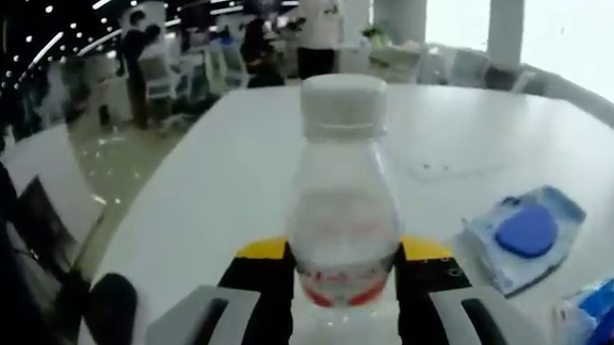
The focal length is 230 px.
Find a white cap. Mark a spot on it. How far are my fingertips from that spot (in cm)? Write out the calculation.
Where the fingertips would meet: at (337, 229), depth ≈ 12.4 cm
White cap: at (343, 105), depth ≈ 6.6 cm
Ahead = object depth − fingertip depth = 6.6 − 12.4 = -5.8 cm
Right of the fingertips ≈ 0.3 cm
Down from the fingertips ≈ -6.1 cm
Distance = √(ahead² + right² + down²) = √((-5.8)² + 0.3² + (-6.1)²) = 8.4 cm
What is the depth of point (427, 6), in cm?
363.5
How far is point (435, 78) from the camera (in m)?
2.30
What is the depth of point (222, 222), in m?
0.23
